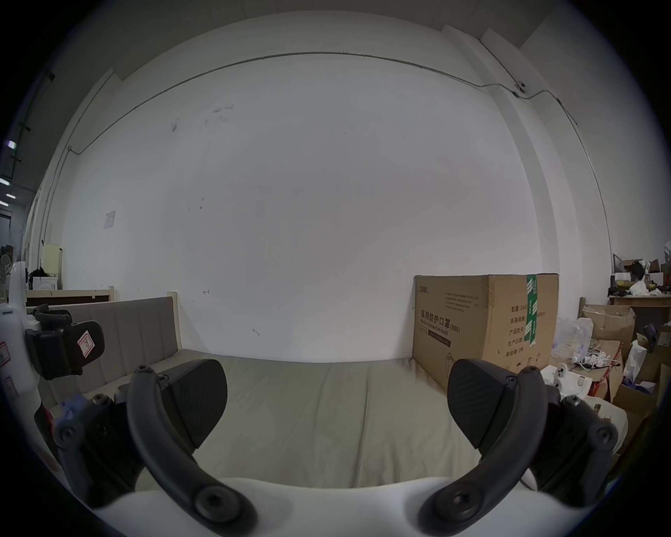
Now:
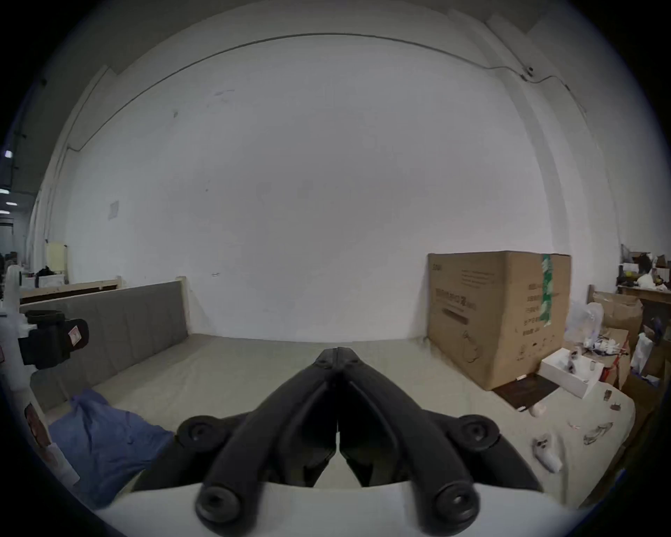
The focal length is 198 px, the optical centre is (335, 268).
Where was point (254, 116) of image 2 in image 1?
[248, 136]
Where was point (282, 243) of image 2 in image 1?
[271, 263]
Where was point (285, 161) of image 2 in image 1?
[276, 182]
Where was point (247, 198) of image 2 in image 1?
[239, 218]
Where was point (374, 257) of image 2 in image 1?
[361, 280]
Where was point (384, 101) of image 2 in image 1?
[375, 124]
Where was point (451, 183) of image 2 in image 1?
[438, 205]
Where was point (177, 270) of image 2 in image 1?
[169, 283]
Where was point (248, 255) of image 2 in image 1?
[238, 274]
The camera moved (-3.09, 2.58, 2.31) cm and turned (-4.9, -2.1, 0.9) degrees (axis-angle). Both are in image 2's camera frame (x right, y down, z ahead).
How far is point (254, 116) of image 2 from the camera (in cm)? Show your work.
Same point in image 1: (248, 136)
Lens distortion: too large to triangulate
Depth ~ 101.4 cm
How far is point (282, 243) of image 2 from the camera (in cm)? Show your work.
Same point in image 1: (271, 263)
Lens distortion: small
Corrected for the turn = (271, 263) rotated by (4.9, 2.1, -0.9) degrees = (278, 247)
Disparity in x = 278 - 282 = -4 px, too small to triangulate
Depth ~ 105.6 cm
